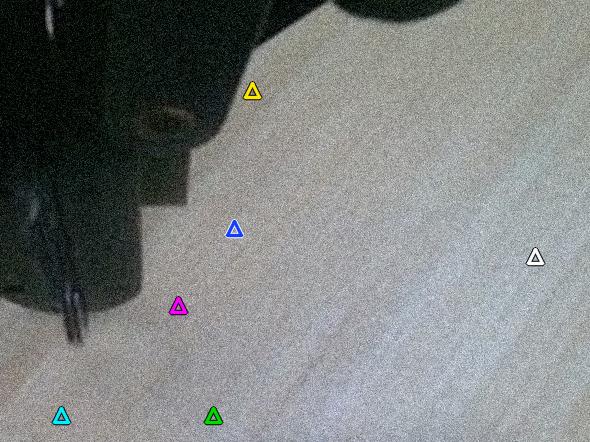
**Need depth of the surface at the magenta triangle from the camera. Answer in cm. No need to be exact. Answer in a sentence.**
Relative to the camera, the surface at the magenta triangle sits at a depth of 17 centimeters.

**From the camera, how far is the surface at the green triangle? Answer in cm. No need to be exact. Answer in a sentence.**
The distance between the lens and the surface at the green triangle is 16 centimeters.

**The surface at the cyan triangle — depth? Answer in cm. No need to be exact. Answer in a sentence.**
In this image, the depth of the surface at the cyan triangle is roughly 16 centimeters.

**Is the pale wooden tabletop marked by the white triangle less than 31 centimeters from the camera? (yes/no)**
Yes.

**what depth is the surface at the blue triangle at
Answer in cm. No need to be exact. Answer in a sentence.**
In camera coordinates, the surface at the blue triangle has a depth of 17 centimeters.

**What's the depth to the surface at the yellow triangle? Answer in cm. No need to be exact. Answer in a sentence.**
Seen from the camera, the surface at the yellow triangle lies at a depth of 18 centimeters.

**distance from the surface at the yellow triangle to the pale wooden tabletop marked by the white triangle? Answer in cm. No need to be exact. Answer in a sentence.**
In the real scene, the surface at the yellow triangle and the pale wooden tabletop marked by the white triangle are separated by 7 centimeters, point to point.

